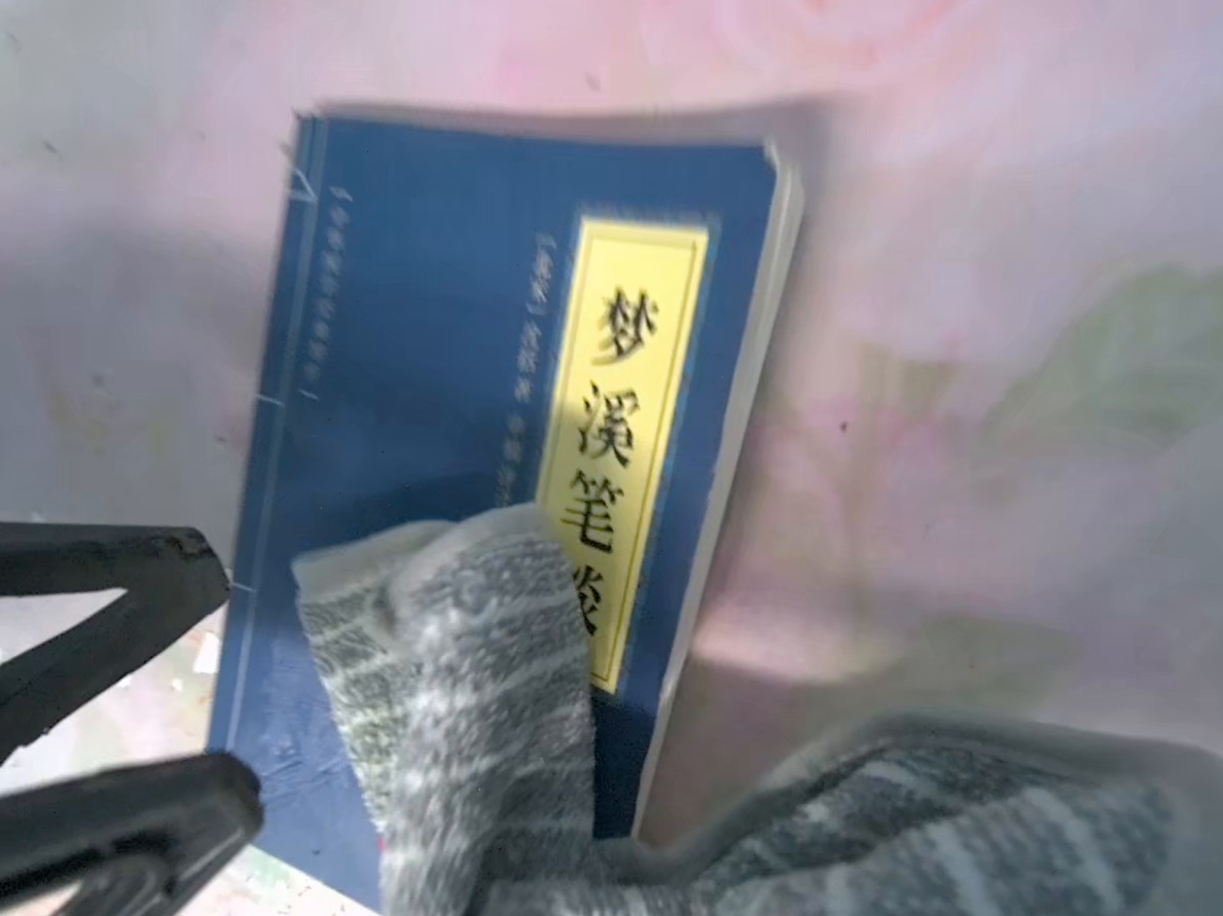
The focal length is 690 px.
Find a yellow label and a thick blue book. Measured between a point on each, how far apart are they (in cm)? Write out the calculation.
Yellow label: pixel (640, 263), depth ≈ 14.2 cm
Thick blue book: pixel (524, 320), depth ≈ 15.3 cm
Offset across the image ≈ 2.6 cm
Depth offset = 15.3 - 14.2 = 1.1 cm
Straight-line distance = sqrt(offset across the image^2 + depth offset^2) = sqrt(2.6^2 + 1.1^2) = 2.8 cm
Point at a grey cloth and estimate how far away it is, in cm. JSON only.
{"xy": [894, 898], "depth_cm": 8.7}
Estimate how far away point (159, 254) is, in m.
0.208
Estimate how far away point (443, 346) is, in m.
0.161
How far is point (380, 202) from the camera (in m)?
0.166
